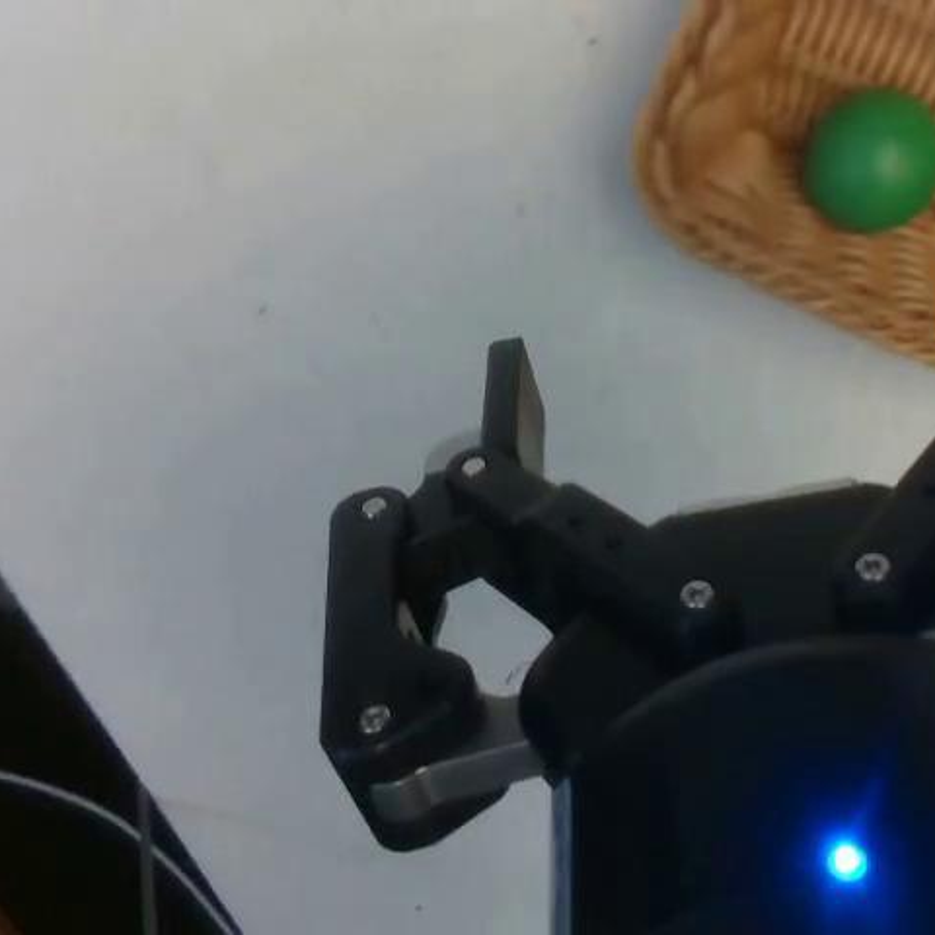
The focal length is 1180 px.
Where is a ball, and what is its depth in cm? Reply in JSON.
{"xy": [873, 160], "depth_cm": 35.9}
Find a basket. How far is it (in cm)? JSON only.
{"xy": [733, 224], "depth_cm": 36.6}
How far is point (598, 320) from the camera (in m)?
0.454
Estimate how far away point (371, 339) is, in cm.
46.7
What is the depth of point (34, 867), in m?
1.024
